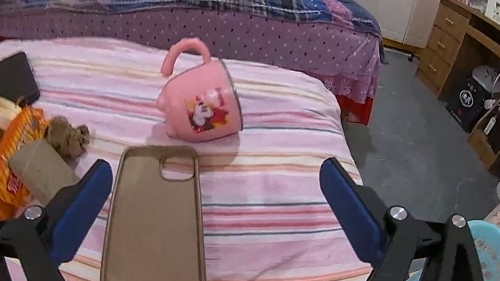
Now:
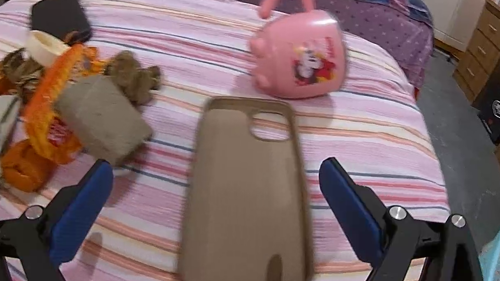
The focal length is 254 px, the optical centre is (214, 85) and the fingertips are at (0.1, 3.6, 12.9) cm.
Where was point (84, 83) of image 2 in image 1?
[29, 145]
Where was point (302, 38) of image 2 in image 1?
[195, 92]
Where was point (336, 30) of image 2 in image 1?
[227, 80]
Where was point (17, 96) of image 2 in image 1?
out of view
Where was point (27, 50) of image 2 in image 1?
out of view
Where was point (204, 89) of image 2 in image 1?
[124, 140]
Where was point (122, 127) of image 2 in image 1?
[55, 179]
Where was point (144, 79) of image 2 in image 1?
[73, 139]
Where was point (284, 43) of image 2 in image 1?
[179, 98]
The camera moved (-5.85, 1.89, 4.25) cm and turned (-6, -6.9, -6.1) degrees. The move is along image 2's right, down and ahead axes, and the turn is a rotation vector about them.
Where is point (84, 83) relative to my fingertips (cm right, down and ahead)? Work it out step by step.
Same point in image 1: (29, 145)
Lens distortion: too large to triangulate
Depth ≈ 14.1 cm
Right of the camera ≈ -8.0 cm
Down from the camera ≈ -0.1 cm
From the fingertips = (right, down, depth) - fingertips = (-8.0, -0.1, 14.1) - (0.1, 3.6, 12.9) = (-8.1, -3.7, 1.2) cm
Would closing now pinch that exact spot? no
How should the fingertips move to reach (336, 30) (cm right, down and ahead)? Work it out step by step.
Same point in image 1: (227, 80)
Lens distortion: too large to triangulate
Depth ≈ 18.6 cm
Right of the camera ≈ 10.0 cm
Down from the camera ≈ -4.5 cm
From the fingertips = (right, down, depth) - fingertips = (10.0, -4.5, 18.6) - (0.1, 3.6, 12.9) = (9.9, -8.1, 5.7) cm
Would closing now pinch that exact spot? no
